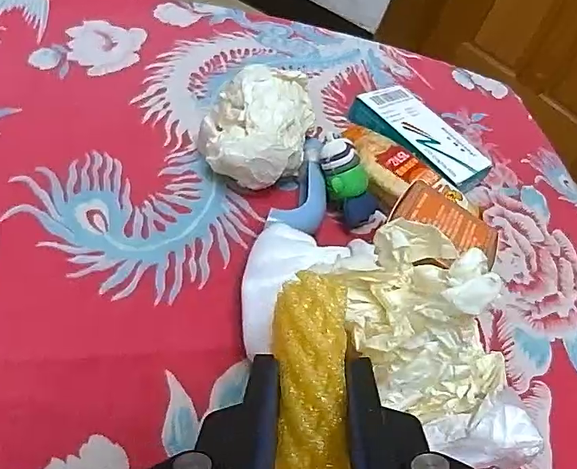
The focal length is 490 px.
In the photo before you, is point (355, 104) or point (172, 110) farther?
point (355, 104)

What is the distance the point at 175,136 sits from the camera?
263 millimetres

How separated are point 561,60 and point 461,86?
1230 mm

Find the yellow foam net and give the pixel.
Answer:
(309,376)

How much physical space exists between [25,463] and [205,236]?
5.00 inches

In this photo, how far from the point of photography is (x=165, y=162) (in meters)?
0.25

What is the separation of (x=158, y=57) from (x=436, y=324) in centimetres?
26.2

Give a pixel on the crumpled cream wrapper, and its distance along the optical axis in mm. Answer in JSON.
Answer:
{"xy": [424, 312], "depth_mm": 132}

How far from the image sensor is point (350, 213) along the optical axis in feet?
0.80

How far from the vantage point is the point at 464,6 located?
1424 mm

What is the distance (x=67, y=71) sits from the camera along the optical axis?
27.5 centimetres

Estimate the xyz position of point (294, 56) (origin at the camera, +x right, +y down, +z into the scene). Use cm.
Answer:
(0.3, -13.5, 35.8)

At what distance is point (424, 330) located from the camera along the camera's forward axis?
13.0 cm

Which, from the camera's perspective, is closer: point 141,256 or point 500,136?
point 141,256

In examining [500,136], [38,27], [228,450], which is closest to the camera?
[228,450]

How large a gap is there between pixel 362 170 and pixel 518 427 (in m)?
0.14

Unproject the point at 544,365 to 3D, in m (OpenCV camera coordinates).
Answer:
(0.135, 0.069, 0.229)

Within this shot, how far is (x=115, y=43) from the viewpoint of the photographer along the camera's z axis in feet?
1.01

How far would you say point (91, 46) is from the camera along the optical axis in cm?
29.7
